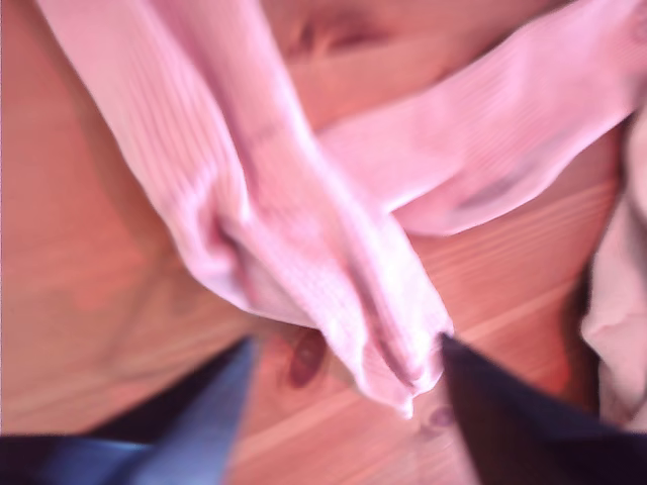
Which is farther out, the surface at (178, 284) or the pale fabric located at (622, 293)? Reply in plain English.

Between the pale fabric located at (622, 293) and the surface at (178, 284), the one that lies farther from the camera is the pale fabric located at (622, 293).

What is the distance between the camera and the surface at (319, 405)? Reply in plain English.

The surface at (319, 405) lies at roughly 0.172 meters from the camera.

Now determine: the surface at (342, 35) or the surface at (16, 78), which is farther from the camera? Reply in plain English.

In this photo, of the surface at (342, 35) and the surface at (16, 78), the more distant one is the surface at (342, 35).

